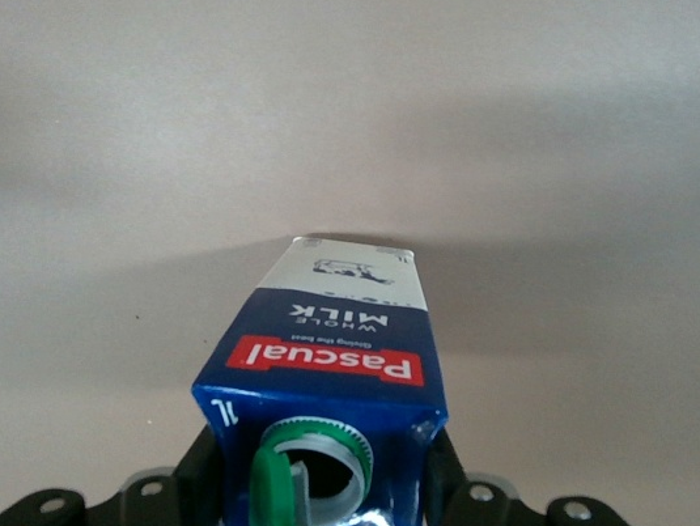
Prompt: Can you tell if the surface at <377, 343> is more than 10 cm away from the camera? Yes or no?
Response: Yes.

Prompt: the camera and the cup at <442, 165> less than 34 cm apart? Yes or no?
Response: No cup in view, so I can't say.

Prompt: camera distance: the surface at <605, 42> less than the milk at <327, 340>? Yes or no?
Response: No.

